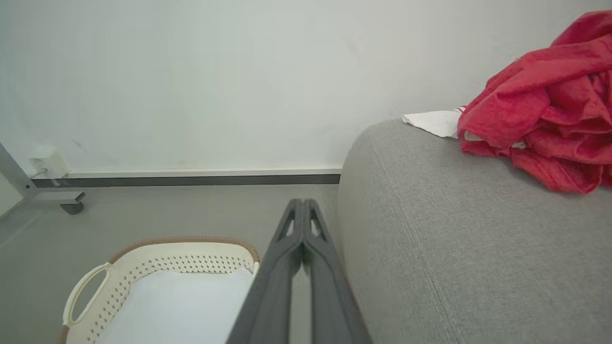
Q1. Compared with point [440, 120], is the seat at pixel [454, 248] farther from the camera? (Y/N)
A1. N.

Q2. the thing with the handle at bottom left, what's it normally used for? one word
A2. Storage

Q3. What's the distance from my viewpoint to point [175, 124]? Give it in mm.
A3. Roughly 724 millimetres.

Q4. How far is point [551, 263] to point [167, 38]? Give it in mm.
A4. Roughly 815 millimetres.

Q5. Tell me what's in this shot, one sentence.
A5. A gripper points toward a pale wall, with a white basket on the floor to the left and a grey upholstered seat with crumpled red fabric on it to the right.

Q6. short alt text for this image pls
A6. Gripper near red cloth on grey sofa

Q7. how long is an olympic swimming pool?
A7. An Olympic swimming pool is 50 metres long.

Q8. Looking at this photo, would you say point [535, 129] is nearer to the camera than point [425, 105]? (Y/N)
A8. Y.

